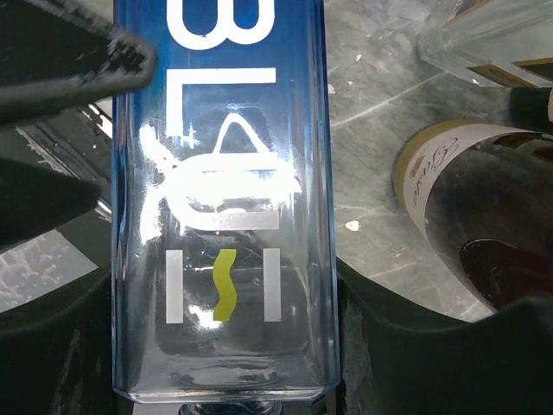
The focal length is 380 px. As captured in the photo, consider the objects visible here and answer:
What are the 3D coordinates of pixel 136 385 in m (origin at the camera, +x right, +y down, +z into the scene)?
(-0.034, 0.042, 0.087)

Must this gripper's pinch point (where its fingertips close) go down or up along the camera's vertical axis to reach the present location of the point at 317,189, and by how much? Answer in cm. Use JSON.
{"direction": "up", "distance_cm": 2.3}

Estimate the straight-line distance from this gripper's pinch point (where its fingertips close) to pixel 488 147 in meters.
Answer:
0.12

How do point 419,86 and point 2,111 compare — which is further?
point 419,86

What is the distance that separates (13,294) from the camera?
0.36m

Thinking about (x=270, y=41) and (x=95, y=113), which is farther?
(x=95, y=113)

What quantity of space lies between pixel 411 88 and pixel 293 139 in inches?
8.10

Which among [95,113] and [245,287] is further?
[95,113]

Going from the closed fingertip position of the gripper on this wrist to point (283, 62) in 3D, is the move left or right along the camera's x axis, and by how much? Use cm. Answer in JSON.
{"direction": "right", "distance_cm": 1.8}

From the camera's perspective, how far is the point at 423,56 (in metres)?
0.26

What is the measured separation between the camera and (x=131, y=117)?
9.5 cm

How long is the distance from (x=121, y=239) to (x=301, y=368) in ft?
0.18

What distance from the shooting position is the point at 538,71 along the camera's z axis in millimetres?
171

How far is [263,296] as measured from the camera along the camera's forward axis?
9.2 cm

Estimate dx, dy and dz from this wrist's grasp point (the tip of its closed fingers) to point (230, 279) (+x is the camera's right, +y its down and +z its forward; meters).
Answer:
(0.005, 0.000, -0.057)

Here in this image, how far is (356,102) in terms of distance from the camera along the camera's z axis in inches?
10.90

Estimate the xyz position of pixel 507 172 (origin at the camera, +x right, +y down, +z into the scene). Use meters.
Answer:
(0.087, -0.013, 0.147)

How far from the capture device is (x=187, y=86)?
96 millimetres

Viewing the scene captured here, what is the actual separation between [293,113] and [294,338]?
5.7 centimetres

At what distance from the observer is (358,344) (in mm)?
87

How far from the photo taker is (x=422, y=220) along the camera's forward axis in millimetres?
194

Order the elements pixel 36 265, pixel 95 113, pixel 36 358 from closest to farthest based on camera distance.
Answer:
pixel 36 358 → pixel 95 113 → pixel 36 265

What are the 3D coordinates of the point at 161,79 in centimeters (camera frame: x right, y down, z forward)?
(-3.0, -3.4, 9.6)

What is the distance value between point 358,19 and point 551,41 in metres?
0.15

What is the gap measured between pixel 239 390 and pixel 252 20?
0.09m

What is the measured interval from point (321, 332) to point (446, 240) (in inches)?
3.94

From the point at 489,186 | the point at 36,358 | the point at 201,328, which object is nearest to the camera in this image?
the point at 36,358
